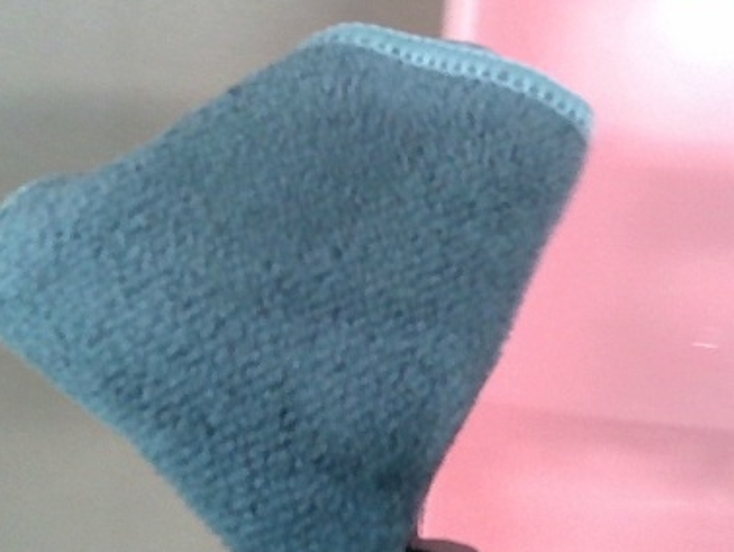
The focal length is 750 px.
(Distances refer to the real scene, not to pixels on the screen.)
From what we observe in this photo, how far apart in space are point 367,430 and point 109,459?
0.287 m

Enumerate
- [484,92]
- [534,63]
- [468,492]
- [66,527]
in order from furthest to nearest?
1. [66,527]
2. [468,492]
3. [534,63]
4. [484,92]

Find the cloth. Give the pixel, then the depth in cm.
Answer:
(290, 372), 11.2 cm

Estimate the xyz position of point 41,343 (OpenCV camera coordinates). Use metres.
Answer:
(-0.049, 0.010, 0.117)

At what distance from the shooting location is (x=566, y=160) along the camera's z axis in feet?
0.429

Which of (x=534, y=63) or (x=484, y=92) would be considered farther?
(x=534, y=63)

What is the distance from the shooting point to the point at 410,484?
0.382 ft

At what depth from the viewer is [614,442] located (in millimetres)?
337

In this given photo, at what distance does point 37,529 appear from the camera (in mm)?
382

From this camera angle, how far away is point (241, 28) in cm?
29.6

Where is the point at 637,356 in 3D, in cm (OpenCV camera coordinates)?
(11.9, 3.5, 32.2)

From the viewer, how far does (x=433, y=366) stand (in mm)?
117

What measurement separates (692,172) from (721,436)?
12.4 cm

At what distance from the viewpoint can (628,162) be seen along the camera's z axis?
0.296 meters

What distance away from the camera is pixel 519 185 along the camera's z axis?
0.409ft

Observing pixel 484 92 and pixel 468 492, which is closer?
pixel 484 92

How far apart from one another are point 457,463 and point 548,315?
8.3cm
